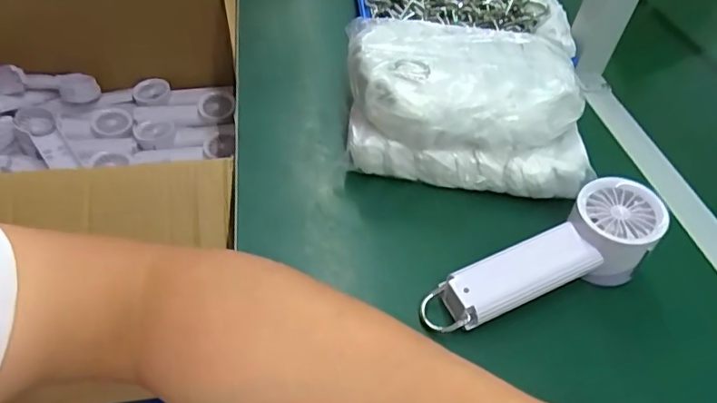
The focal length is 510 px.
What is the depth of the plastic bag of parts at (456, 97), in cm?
47.8
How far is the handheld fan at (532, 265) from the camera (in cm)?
38.2
